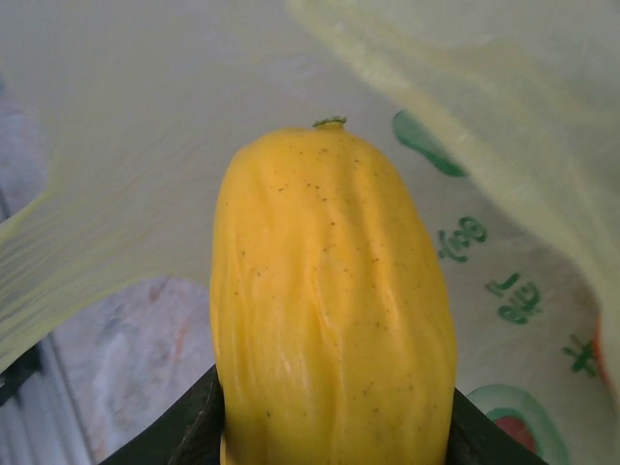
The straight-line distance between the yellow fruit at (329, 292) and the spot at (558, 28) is 24.4cm.
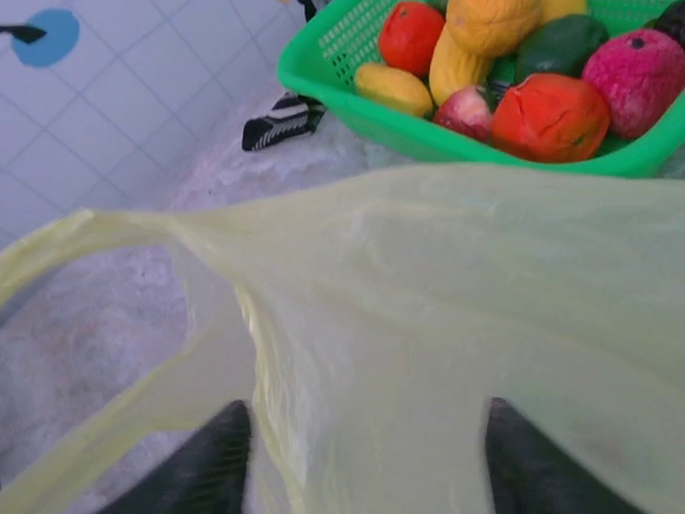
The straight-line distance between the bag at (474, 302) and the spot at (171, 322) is 31.7cm.
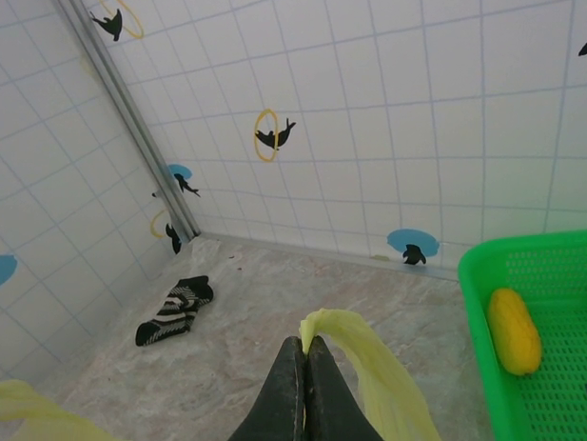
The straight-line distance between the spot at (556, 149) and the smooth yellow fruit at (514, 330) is 22.3cm.
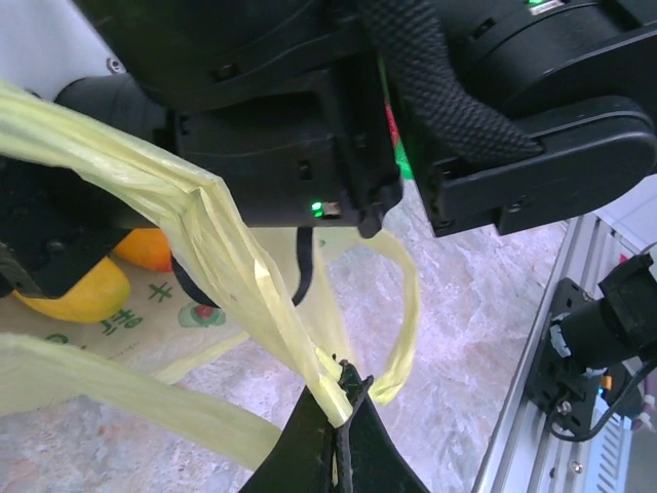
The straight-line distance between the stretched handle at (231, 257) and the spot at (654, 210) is 73.1cm.
